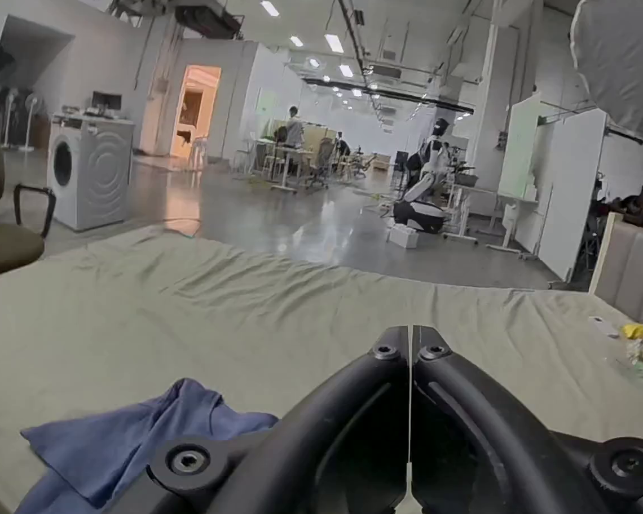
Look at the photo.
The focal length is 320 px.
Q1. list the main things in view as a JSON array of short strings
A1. ["black gripper jaws", "blue cloth", "light green sheet", "white front-loading washing machine", "chair with black armrest", "desks", "office chairs", "people", "white partition panels", "ceiling lights"]

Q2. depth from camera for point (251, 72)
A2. 21.0 ft or so.

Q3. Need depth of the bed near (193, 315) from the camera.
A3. It's 2.5 ft away.

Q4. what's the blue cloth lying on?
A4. The blue cloth is lying on the pale green sheet, to the left of the gripper.

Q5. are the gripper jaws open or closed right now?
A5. The gripper jaws are closed, or very nearly so, with their tips together.

